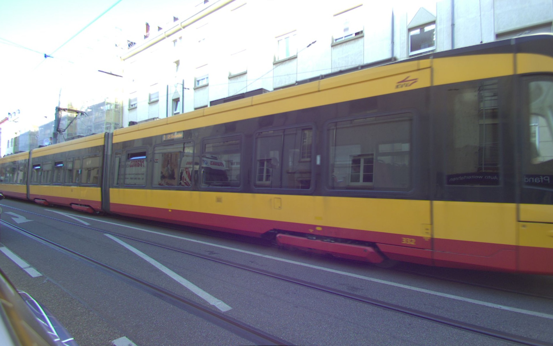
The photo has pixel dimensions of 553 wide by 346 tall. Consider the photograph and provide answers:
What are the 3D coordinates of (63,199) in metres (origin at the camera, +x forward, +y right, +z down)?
(13.40, -9.73, 1.22)

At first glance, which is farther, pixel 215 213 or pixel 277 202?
pixel 215 213

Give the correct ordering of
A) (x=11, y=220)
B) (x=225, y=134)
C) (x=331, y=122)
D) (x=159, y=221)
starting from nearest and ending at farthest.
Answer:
(x=331, y=122), (x=225, y=134), (x=159, y=221), (x=11, y=220)

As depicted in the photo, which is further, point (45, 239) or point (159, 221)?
point (159, 221)

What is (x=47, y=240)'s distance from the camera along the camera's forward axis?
700cm

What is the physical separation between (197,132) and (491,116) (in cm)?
603

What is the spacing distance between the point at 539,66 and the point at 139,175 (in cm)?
974

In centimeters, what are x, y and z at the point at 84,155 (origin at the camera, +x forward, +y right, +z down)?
(1231, -804, -67)

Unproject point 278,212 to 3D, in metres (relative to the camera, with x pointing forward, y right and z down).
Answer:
(5.59, 0.13, 0.76)

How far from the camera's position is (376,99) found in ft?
15.4

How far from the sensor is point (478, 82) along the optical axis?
145 inches

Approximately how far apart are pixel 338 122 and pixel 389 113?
816 millimetres

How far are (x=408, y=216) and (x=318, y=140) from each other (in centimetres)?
400

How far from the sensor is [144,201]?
8.84m

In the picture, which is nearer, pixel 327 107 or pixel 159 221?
pixel 327 107

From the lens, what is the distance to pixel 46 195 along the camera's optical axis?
596 inches

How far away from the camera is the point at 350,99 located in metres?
4.97

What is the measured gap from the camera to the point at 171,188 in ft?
25.9

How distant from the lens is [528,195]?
339 centimetres

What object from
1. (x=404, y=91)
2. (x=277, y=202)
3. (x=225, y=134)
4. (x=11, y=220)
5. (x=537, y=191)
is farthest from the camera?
(x=11, y=220)

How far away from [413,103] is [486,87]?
2.82ft

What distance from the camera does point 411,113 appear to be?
13.9 feet

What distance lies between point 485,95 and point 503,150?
0.72 metres
